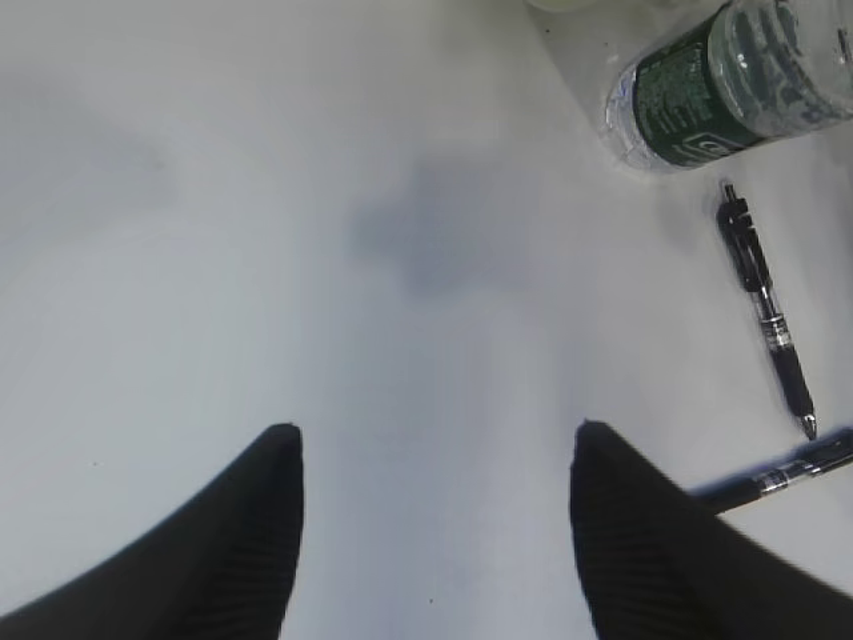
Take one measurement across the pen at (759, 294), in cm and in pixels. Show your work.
Actual span ≈ 14.1 cm
Opposite edges: (725, 190), (806, 436)
Span in pixels = √((806 − 725)² + (436 − 190)²) = 259 px
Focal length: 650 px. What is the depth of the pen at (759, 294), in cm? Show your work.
Depth = focal length × actual span ÷ span in pixels = 650 × 14.1 ÷ 259 = 35.4 cm
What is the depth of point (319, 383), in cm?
28.9
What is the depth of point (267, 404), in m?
0.28
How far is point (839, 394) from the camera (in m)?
0.37
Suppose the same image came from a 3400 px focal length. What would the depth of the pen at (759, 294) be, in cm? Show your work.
Depth = focal length × actual span ÷ span in pixels = 3400 × 14.1 ÷ 259 = 185.1 cm
